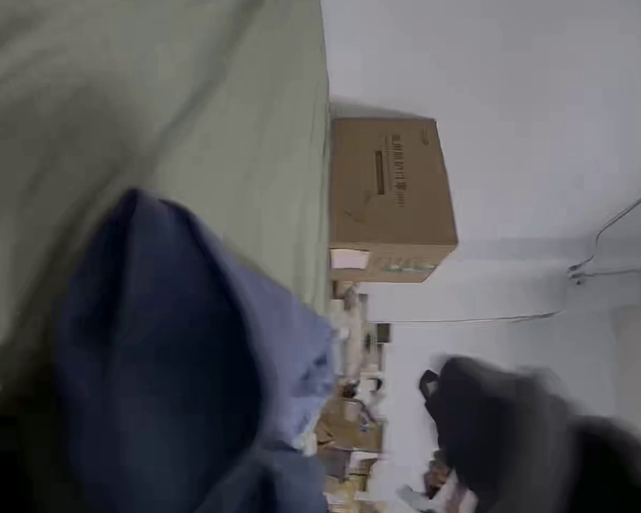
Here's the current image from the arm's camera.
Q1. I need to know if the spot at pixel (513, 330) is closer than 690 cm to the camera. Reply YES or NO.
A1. YES

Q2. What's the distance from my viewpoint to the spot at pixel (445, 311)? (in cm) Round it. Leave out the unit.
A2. 330

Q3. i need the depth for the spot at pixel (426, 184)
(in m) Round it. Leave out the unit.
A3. 1.16

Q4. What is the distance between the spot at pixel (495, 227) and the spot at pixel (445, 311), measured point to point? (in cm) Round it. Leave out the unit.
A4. 134

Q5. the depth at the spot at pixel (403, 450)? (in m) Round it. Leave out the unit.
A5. 3.02

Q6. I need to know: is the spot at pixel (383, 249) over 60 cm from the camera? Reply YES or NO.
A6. YES

